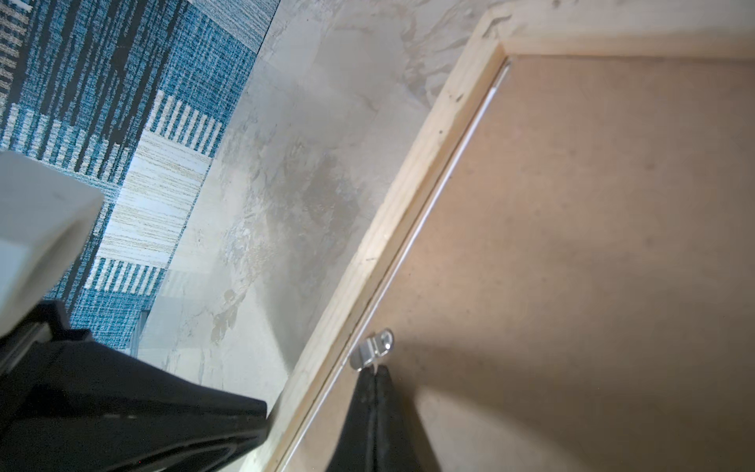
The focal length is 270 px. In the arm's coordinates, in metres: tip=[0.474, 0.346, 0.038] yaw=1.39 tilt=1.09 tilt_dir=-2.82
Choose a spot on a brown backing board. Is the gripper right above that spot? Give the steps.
Brown backing board: at (567, 307)
Where the gripper would land: (387, 383)
Offset right in the image ≈ 0.063 m
Offset up in the image ≈ 0.019 m
Image right, in the arm's axes = (cos(yaw), sin(yaw)) = (cos(1.39), sin(1.39)) = (0.180, 0.984)
Image up, in the arm's axes = (-sin(yaw), cos(yaw)) = (-0.984, 0.180)
Move = offset right · image right + offset up · image up = 0.063 · (0.180, 0.984) + 0.019 · (-0.984, 0.180) = (-0.007, 0.065) m
Target = tip + move = (0.474, 0.346) + (-0.007, 0.065) = (0.467, 0.411) m
Distance to move = √((-0.007)² + 0.065²) = 0.065 m
Lined up (within 0.02 m)? 0.065 ≥ 0.02, so no
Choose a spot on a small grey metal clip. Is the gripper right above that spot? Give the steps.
Small grey metal clip: at (376, 346)
Where the gripper would land: (387, 383)
Offset right in the image ≈ -0.005 m
Offset up in the image ≈ 0.012 m
Image right, in the arm's axes = (cos(yaw), sin(yaw)) = (cos(1.39), sin(1.39)) = (0.180, 0.984)
Image up, in the arm's axes = (-sin(yaw), cos(yaw)) = (-0.984, 0.180)
Move = offset right · image right + offset up · image up = -0.005 · (0.180, 0.984) + 0.012 · (-0.984, 0.180) = (-0.013, -0.003) m
Target = tip + move = (0.474, 0.346) + (-0.013, -0.003) = (0.461, 0.343) m
Distance to move = √((-0.013)² + (-0.003)²) = 0.013 m
Lined up (within 0.02 m)? 0.013 < 0.02, so yes
